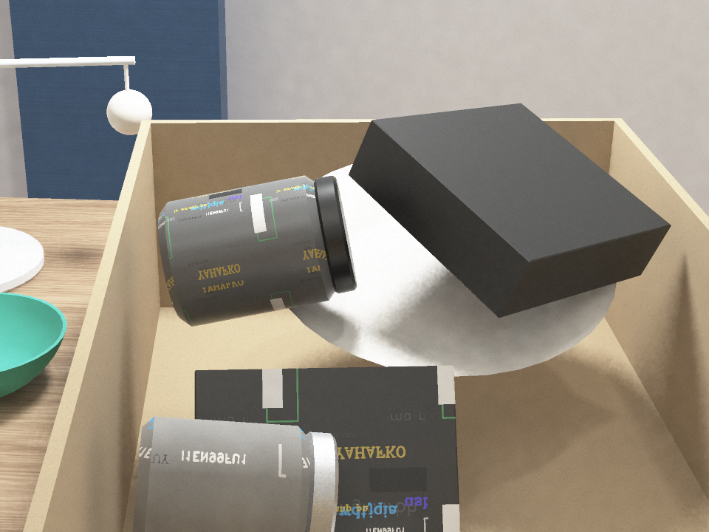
viewer distance to the jar at pixel 255,249 (centimetres) ... 78.1
the box at pixel 507,204 vs the ball at pixel 128,111 closest ... box
the spot at 374,363 camera depth (centimetres) ... 98.9
the spot at 495,219 distance from viewpoint (centimetres) ... 77.7
Euclidean the spot at 167,383–the spot at 147,172 (centimetres) ... 16.7
the spot at 344,72/the spot at 147,172 closer to camera ... spot at 147,172
sensor-to-spot at 616,317 distance (centimetres) ... 103.6
